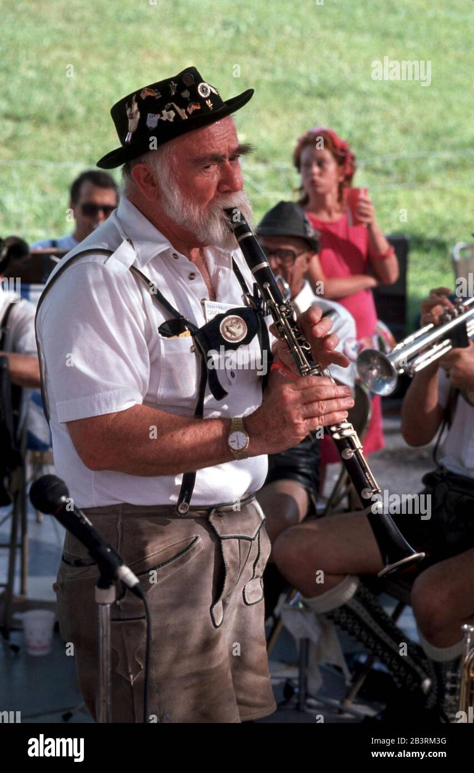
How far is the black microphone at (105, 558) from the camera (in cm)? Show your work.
Edge pixels: (47, 474), (143, 599)
Real size parallel to the image plane ≈ 31.2 cm
Size in the image = sqrt((143 - 47)^2 + (599 - 474)^2) = 158 px
Focal length ≈ 950 px
Depth = focal length * real size / size in the image = 950 * 31.2 / 158 = 187.6 cm
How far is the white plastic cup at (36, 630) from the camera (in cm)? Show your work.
Edge pixels: (38, 609), (38, 657)
Real size parallel to the image plane ≈ 22.0 cm
Size in the image = 657 - 609 = 48 px
Depth = focal length * real size / size in the image = 950 * 22.0 / 48 = 435.4 cm
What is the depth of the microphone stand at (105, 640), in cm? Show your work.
Edge pixels: (105, 575), (105, 722)
Real size parallel to the image plane ≈ 29.5 cm
Size in the image = 722 - 575 = 147 px
Depth = focal length * real size / size in the image = 950 * 29.5 / 147 = 190.6 cm
